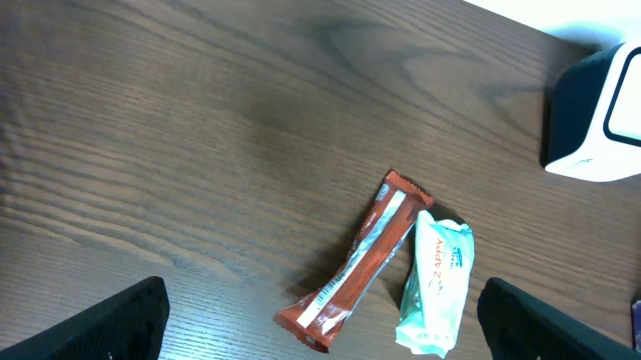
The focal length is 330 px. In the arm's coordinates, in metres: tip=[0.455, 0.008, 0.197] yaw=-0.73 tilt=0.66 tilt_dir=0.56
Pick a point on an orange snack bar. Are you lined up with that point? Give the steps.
Orange snack bar: at (312, 319)
Where the gripper would land if lowered straight down: (273, 255)
Offset right in the picture ≈ 0.029 m
Offset up in the picture ≈ -0.048 m
Picture right, in the arm's axes = (cos(yaw), sin(yaw)) = (cos(-0.73), sin(-0.73)) = (0.745, -0.667)
Picture up, in the arm's axes = (-sin(yaw), cos(yaw)) = (0.667, 0.745)
Move = offset right · picture right + offset up · picture up = 0.029 · (0.745, -0.667) + (-0.048) · (0.667, 0.745) = (-0.010, -0.055) m
Goal = tip + move = (0.455, 0.008) + (-0.010, -0.055) = (0.445, -0.047) m
Distance to move = √((-0.010)² + (-0.055)²) = 0.056 m
Lined up (within 0.02 m)? 0.056 ≥ 0.02, so no
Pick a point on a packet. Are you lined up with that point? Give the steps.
Packet: at (433, 304)
Where the gripper would land if lowered straight down: (273, 255)
Offset right in the picture ≈ 0.126 m
Offset up in the picture ≈ -0.037 m
Picture right, in the arm's axes = (cos(yaw), sin(yaw)) = (cos(-0.73), sin(-0.73)) = (0.745, -0.667)
Picture up, in the arm's axes = (-sin(yaw), cos(yaw)) = (0.667, 0.745)
Move = offset right · picture right + offset up · picture up = 0.126 · (0.745, -0.667) + (-0.037) · (0.667, 0.745) = (0.069, -0.112) m
Goal = tip + move = (0.455, 0.008) + (0.069, -0.112) = (0.524, -0.104) m
Distance to move = √(0.069² + (-0.112)²) = 0.132 m
Lined up (within 0.02 m)? 0.132 ≥ 0.02, so no
